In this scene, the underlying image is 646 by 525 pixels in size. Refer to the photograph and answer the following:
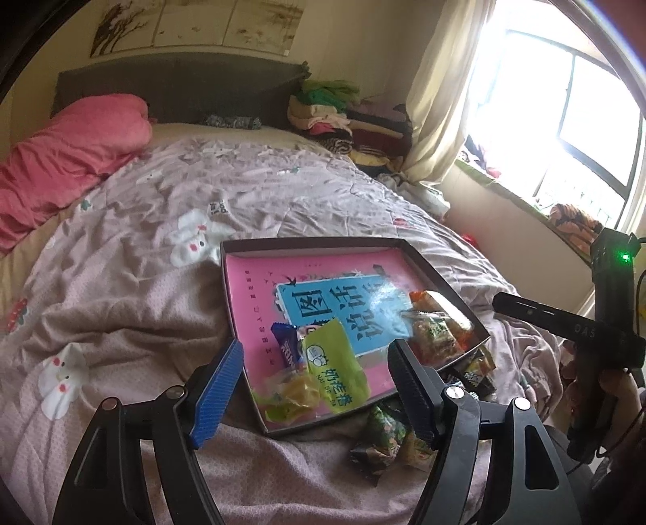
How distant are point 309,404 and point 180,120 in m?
2.014

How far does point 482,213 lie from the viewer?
151.6 cm

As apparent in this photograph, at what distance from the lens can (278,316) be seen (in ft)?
0.861

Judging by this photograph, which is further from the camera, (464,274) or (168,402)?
(464,274)

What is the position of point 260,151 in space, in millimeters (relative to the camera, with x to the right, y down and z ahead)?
(-206, -447, 799)

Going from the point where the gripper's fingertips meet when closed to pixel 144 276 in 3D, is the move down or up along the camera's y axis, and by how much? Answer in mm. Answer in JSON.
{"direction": "up", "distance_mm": 35}

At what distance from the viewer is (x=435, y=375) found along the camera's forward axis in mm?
83

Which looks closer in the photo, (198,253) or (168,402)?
(168,402)

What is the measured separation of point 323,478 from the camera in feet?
0.450

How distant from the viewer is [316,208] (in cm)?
52.7

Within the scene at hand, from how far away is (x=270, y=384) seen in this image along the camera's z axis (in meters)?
0.200

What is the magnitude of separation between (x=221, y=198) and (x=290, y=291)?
269 mm

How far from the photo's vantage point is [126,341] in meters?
0.173

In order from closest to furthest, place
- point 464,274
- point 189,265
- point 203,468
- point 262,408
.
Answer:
1. point 203,468
2. point 262,408
3. point 189,265
4. point 464,274

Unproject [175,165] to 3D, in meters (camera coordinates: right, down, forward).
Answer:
(-0.383, -0.298, 0.544)

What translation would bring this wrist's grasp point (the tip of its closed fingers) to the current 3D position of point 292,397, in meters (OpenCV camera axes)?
(-0.018, 0.055, 0.038)

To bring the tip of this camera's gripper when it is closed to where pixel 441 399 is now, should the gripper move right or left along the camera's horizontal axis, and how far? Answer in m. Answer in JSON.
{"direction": "right", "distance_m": 0.042}

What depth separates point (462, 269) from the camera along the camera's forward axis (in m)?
0.441

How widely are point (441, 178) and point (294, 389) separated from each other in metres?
1.724

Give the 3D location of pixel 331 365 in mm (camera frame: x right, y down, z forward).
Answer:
(11, 69, 183)

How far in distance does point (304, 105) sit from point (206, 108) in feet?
2.445

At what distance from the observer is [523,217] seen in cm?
122.8

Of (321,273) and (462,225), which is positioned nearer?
(321,273)

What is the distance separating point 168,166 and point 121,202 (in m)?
0.229

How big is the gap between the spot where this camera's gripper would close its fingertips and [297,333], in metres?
0.091

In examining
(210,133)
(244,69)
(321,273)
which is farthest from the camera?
(244,69)

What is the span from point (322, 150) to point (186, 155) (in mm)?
683
